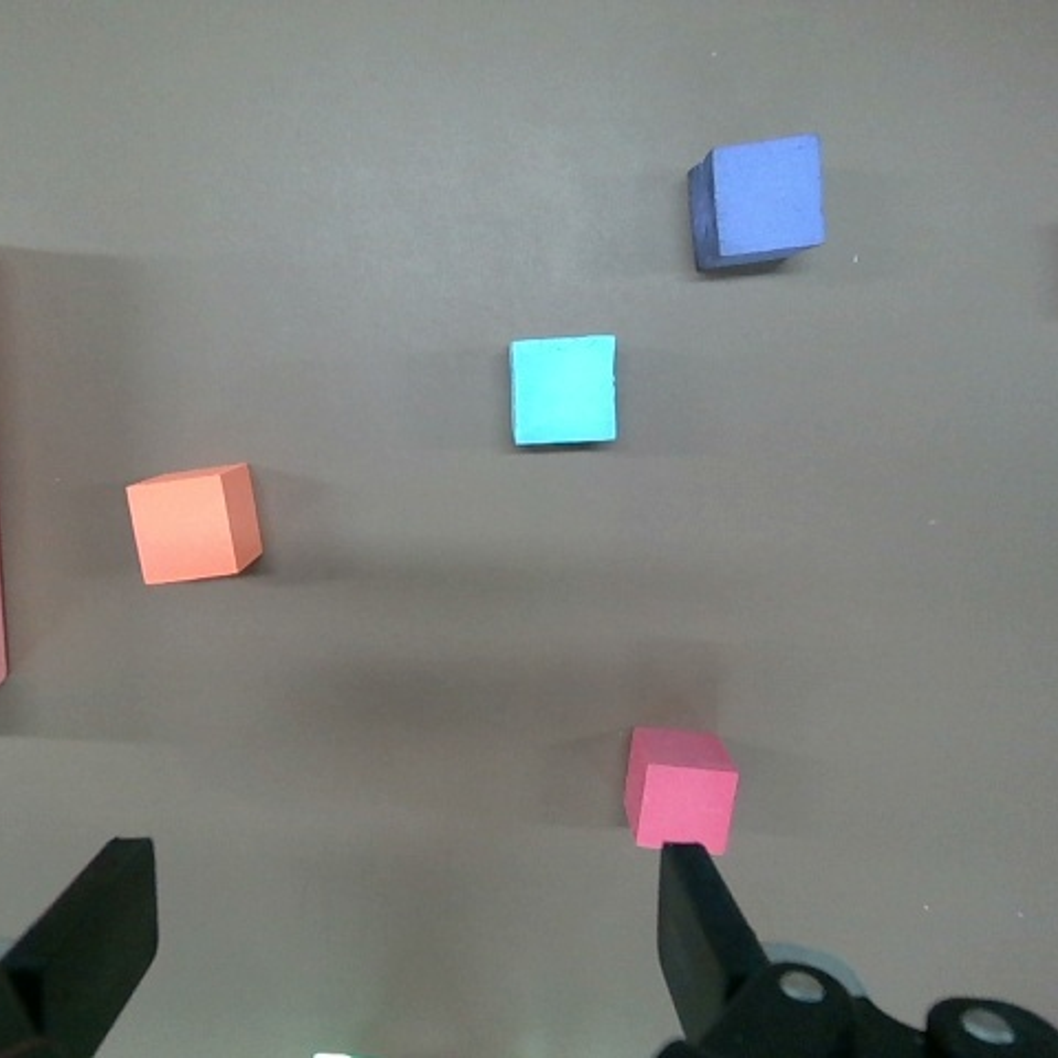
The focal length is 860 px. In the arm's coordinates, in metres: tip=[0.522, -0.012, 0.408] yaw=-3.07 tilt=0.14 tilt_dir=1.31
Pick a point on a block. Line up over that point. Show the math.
Block: at (190, 516)
Where the gripper would land: (478, 494)
Error right in the picture ≈ -0.172 m
Error up in the picture ≈ -0.001 m
Picture right, in the arm's axes = (cos(yaw), sin(yaw)) = (cos(-3.07), sin(-3.07)) = (-0.997, -0.072)
Picture up, in the arm's axes = (-sin(yaw), cos(yaw)) = (0.072, -0.997)
Move = error right × picture right + error up × picture up = -0.172 × (-0.997, -0.072) + (-0.001) × (0.072, -0.997) = (0.171, 0.013) m
Goal = tip + move = (0.522, -0.012) + (0.171, 0.013) = (0.693, 0.001) m
Length of the move = √(0.171² + 0.013²) = 0.171 m
Lined up before moving (within 0.02 m)? 0.171 ≥ 0.02, so no
